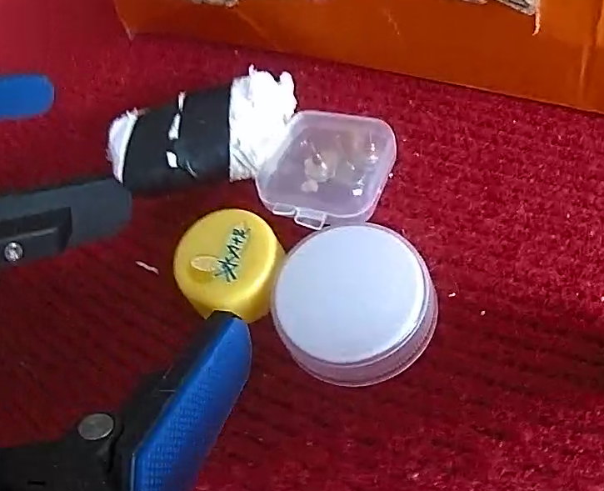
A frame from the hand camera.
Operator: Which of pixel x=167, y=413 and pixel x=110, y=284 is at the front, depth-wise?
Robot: pixel x=167, y=413
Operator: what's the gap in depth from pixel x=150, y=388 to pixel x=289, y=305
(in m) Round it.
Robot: 0.03 metres
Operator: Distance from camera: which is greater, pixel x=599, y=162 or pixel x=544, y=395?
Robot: pixel x=599, y=162
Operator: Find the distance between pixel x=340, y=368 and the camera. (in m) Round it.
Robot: 0.11 metres
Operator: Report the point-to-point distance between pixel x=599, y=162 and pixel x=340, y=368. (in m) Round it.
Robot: 0.09 metres
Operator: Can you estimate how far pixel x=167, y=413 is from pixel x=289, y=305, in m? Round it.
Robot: 0.05 metres
